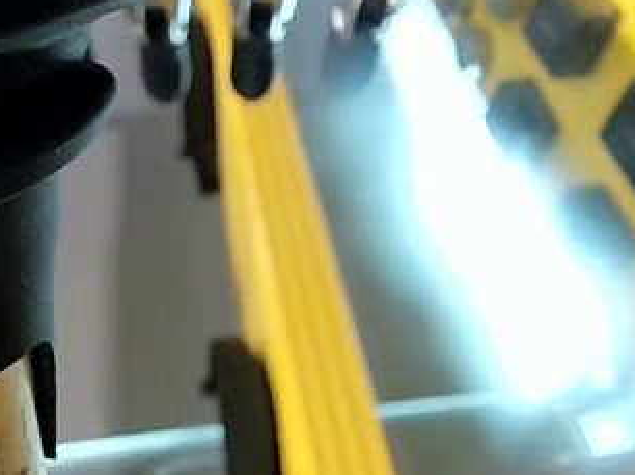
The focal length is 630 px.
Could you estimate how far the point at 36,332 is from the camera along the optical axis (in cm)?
8.2

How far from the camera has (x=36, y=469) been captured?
0.308 feet

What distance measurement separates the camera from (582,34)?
0.778 m

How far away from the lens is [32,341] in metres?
0.081

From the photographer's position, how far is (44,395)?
3.62 inches
